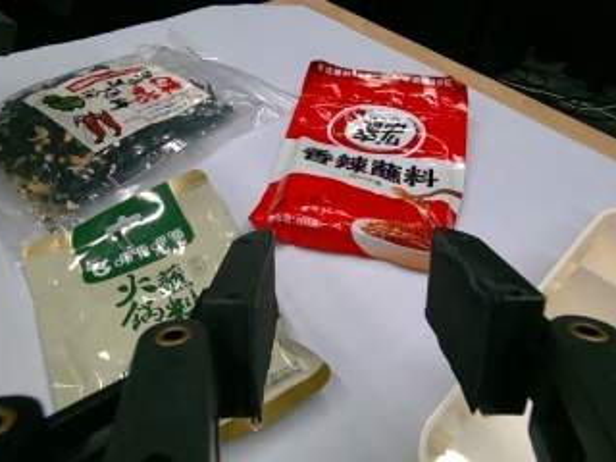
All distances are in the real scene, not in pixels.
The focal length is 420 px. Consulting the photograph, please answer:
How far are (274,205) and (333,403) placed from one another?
0.14 meters

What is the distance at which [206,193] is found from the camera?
30.2 cm

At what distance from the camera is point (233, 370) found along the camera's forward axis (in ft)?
0.24

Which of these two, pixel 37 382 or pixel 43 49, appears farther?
pixel 43 49

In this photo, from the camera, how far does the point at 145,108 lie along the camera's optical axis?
0.36 m

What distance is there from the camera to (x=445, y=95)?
38.6 centimetres

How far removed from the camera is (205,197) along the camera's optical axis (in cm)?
30.1

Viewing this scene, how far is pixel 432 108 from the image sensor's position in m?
0.38

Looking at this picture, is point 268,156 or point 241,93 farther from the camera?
point 241,93

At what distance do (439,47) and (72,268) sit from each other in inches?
64.81

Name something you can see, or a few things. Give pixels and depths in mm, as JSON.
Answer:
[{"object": "red sachet", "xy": [372, 158], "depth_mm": 350}]

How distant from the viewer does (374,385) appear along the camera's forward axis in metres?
0.23

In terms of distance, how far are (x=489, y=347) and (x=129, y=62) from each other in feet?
1.48

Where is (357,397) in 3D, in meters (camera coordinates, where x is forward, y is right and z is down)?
(0.224, 0.027, 0.090)

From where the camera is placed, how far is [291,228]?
288 mm

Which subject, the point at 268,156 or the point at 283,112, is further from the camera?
the point at 283,112

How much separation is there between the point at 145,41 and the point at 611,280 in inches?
20.41

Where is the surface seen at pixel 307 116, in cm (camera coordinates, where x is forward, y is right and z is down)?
(38.8, -0.1, -10.6)
